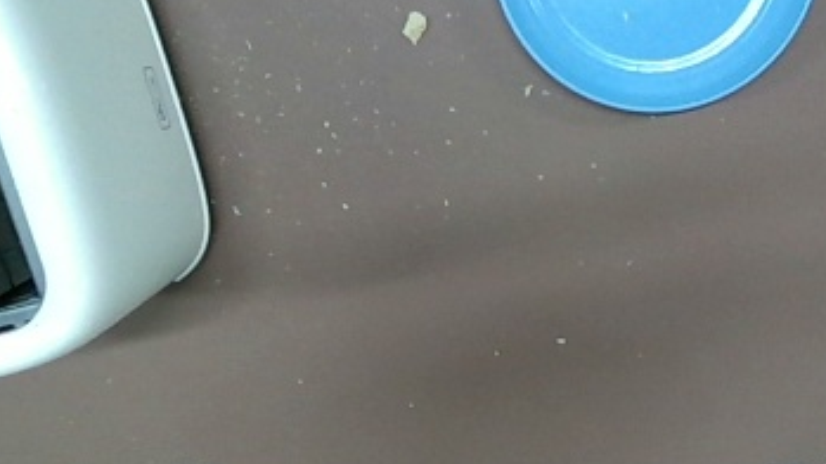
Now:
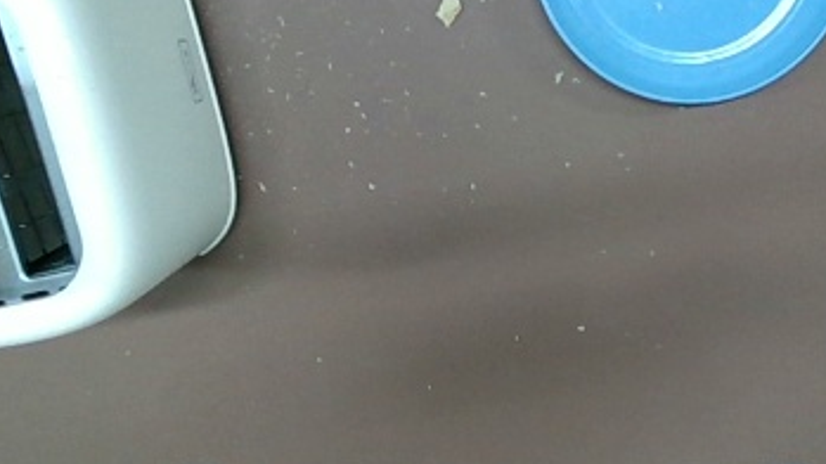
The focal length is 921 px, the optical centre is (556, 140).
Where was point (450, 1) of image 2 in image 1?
[416, 18]
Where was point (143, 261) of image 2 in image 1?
[111, 290]
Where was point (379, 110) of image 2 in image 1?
[350, 129]
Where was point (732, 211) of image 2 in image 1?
[708, 218]
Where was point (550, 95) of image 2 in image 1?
[520, 109]
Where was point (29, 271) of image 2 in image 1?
out of view
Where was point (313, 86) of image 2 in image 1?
[283, 108]
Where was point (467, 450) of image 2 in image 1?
out of view
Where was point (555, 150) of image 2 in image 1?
[527, 163]
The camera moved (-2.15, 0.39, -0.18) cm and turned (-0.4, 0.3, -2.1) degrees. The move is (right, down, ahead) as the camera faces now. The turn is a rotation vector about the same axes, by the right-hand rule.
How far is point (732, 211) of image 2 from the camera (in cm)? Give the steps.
Match in image 1: (708, 218)
Lens distortion: small
Without the rotation = (708, 218) rotated by (0.4, -0.3, 2.1) degrees = (700, 217)
Parallax in x = 700 - 732 = -32 px
Pixels from centre = 700 - 556 = 144 px
Depth = (focal length · move right - pixels from centre · move ahead) / parallax = (921 · (-2.15) - 144 · (-0.18)) / (-32) = (-1980.15 - (-25.92)) / (-32) = -1954.23 / (-32) = 61.1 cm
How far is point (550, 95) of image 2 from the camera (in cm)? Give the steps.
Match in image 1: (520, 109)
Lens distortion: small
Without the rotation = (520, 109) rotated by (0.4, -0.3, 2.1) degrees = (516, 101)
Parallax in x = 516 - 550 = -34 px
Pixels from centre = 516 - 556 = -40 px
Depth = (focal length · move right - pixels from centre · move ahead) / parallax = (921 · (-2.15) - (-40) · (-0.18)) / (-34) = (-1980.15 - 7.2) / (-34) = -1987.35 / (-34) = 58.5 cm
